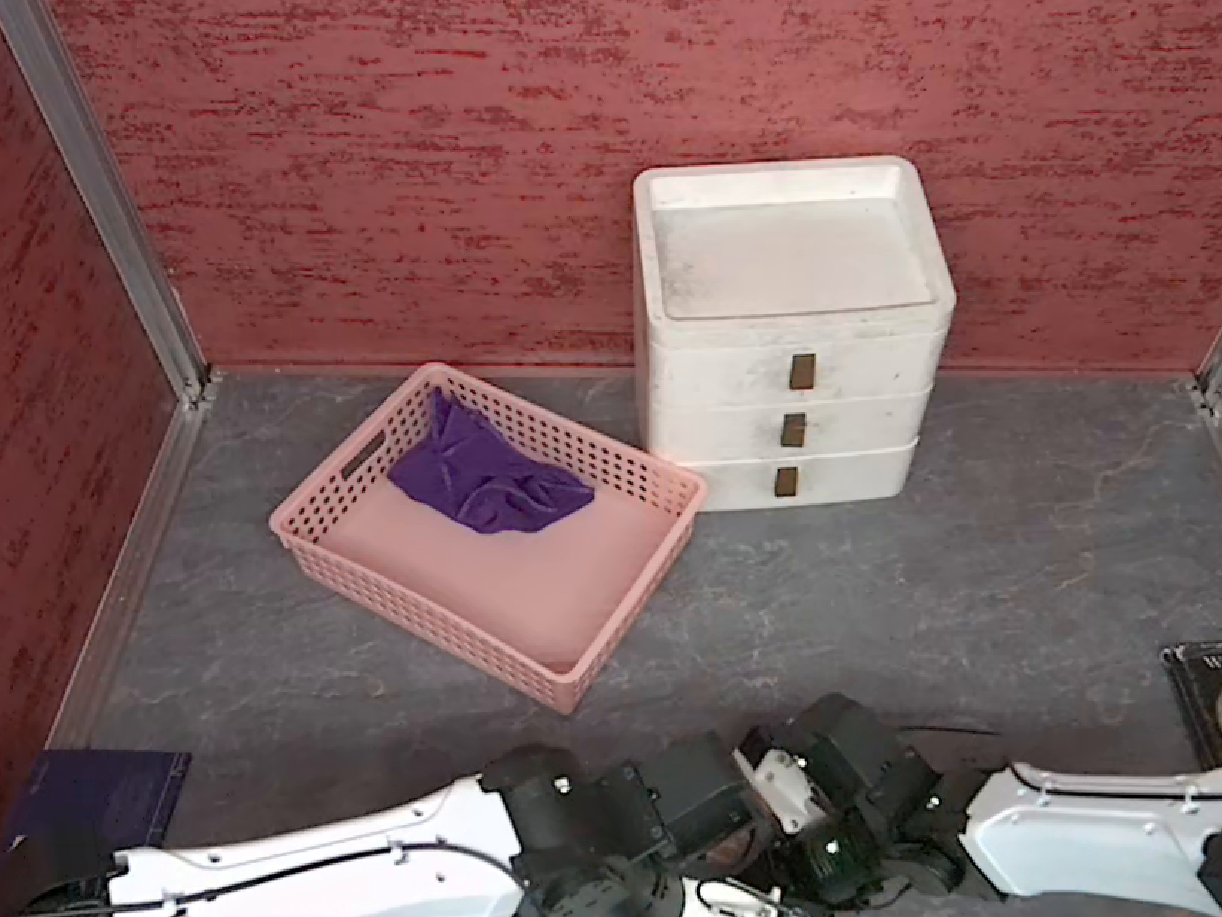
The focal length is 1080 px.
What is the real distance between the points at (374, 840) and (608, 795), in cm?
15.0
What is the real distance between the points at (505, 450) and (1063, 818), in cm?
70.7
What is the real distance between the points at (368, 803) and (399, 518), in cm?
30.0
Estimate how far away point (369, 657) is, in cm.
100.4
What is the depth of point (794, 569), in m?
1.073
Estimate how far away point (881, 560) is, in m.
1.082
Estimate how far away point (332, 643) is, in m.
1.009
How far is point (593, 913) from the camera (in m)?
0.571
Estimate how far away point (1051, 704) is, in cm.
98.3
